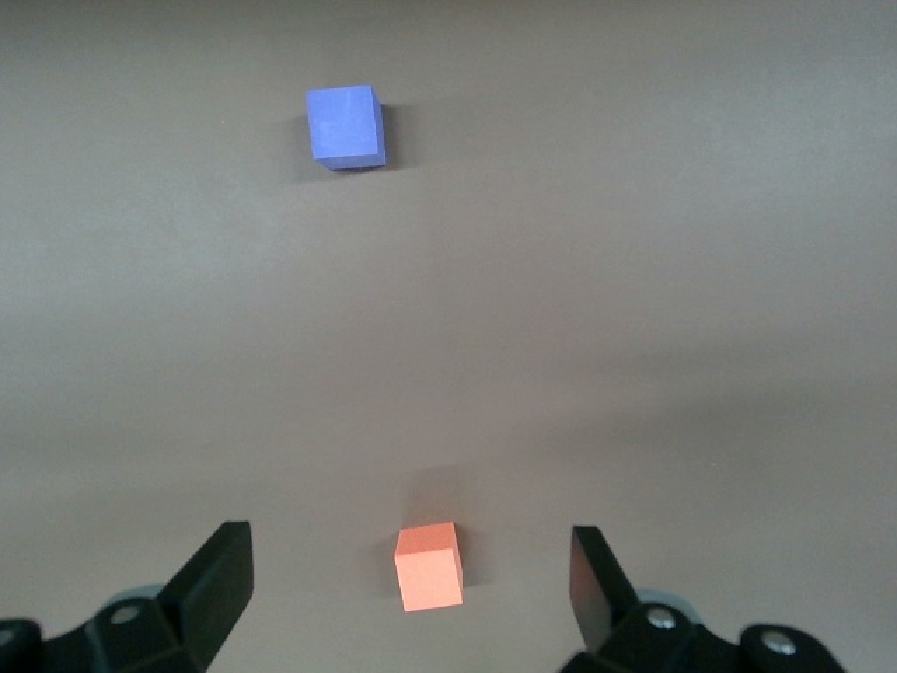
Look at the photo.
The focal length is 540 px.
Where along the depth axis is the orange block, counting from the camera? Tell me briefly. -> About 55.2 cm from the camera.
